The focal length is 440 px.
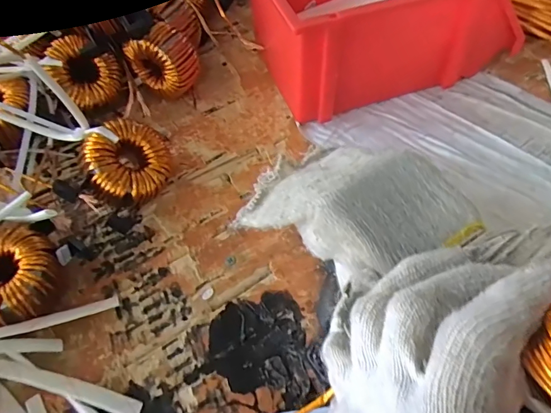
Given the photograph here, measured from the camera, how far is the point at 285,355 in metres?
0.318

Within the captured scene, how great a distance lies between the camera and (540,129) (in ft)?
1.422

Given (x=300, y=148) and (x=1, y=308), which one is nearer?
(x=1, y=308)

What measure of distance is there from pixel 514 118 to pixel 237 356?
353mm

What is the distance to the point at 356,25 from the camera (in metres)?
0.360

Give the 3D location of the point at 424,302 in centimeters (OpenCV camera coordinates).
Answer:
(6.0, 3.9, 17.9)

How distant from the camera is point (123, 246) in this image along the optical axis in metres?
0.371

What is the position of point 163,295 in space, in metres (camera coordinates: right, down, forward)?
(-0.088, 0.070, 0.346)

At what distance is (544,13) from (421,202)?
1.346 feet

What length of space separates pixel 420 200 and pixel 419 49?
0.775 feet

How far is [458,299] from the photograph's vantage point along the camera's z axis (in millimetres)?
179

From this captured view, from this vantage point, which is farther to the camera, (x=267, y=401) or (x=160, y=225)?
(x=160, y=225)

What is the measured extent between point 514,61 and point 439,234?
1.188ft

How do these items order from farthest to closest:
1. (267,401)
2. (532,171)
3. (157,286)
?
1. (532,171)
2. (157,286)
3. (267,401)

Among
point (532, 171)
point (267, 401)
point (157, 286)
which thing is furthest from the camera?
point (532, 171)

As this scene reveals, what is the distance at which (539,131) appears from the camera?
1.413ft

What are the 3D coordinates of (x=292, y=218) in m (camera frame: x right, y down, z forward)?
(0.011, 0.008, 0.280)

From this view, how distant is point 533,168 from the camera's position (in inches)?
16.00

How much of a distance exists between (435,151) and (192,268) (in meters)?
0.251

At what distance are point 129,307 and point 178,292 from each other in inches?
1.52

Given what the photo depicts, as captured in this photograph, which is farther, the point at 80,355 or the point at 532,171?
the point at 532,171

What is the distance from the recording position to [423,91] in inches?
18.41

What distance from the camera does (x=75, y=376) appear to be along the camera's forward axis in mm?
306
